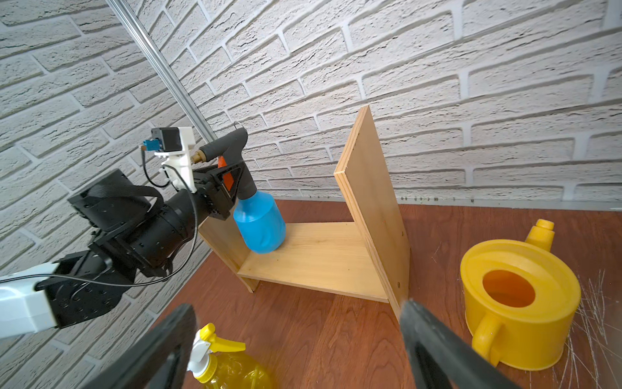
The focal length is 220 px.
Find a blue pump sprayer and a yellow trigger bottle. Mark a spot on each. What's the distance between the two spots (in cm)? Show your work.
Blue pump sprayer: pixel (258, 218), depth ≈ 44.1 cm
Yellow trigger bottle: pixel (227, 369), depth ≈ 33.1 cm
Difference across the image ≈ 20.4 cm
Depth difference = 44.1 − 33.1 = 11.0 cm
Straight-line distance = √(difference across the image² + depth difference²) = √(20.4² + 11.0²) = 23.2 cm
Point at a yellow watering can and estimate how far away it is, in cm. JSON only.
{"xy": [521, 287], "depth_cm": 24.4}
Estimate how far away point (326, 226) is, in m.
0.505
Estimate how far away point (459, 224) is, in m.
0.444
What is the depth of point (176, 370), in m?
0.085
